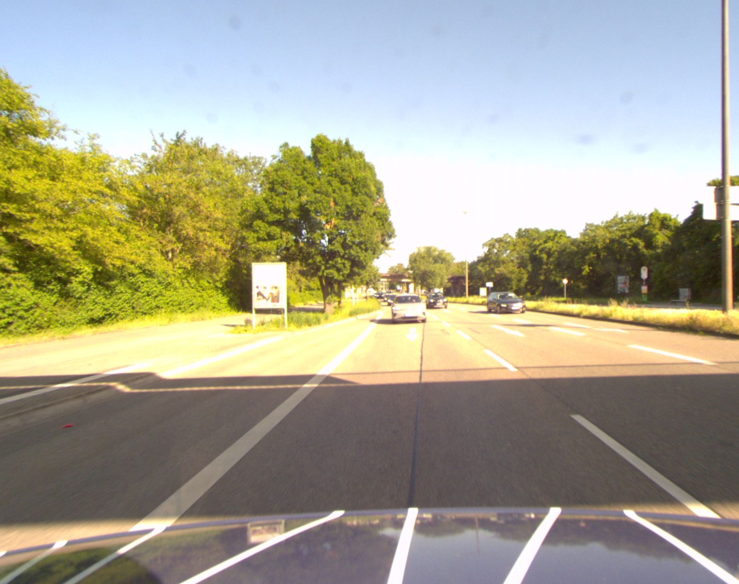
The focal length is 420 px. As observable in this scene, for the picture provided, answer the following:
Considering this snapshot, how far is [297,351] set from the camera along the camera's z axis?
13382mm

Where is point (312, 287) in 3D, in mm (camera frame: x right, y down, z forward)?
(-9371, -823, 74504)

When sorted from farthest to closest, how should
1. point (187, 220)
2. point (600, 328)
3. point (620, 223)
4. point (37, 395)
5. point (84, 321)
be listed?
point (620, 223) → point (187, 220) → point (84, 321) → point (600, 328) → point (37, 395)

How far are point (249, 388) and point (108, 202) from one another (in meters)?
13.2

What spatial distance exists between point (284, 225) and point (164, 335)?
37.4ft

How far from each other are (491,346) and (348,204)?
16.7m

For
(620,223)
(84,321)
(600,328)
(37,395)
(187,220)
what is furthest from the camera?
(620,223)

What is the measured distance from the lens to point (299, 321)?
19274mm

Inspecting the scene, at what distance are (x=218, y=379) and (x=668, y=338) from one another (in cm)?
1225

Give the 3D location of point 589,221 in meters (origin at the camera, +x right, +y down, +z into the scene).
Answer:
(32.59, -10.32, 58.96)

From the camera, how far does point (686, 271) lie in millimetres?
38811

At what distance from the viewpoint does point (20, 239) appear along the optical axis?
17811mm

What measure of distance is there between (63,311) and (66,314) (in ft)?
1.96

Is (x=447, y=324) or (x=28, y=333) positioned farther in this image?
(x=447, y=324)

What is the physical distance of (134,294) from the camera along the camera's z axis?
20.6 meters

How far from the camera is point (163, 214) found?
2563cm

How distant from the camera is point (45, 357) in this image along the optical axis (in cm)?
1259

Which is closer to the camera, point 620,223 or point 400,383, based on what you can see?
point 400,383

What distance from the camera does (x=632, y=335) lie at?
12.6m

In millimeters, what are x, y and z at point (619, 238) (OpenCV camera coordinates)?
(33163, -7108, 52265)

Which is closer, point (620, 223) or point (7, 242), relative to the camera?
point (7, 242)

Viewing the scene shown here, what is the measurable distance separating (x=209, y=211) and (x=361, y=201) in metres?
8.73

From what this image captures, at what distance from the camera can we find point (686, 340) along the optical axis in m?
11.0
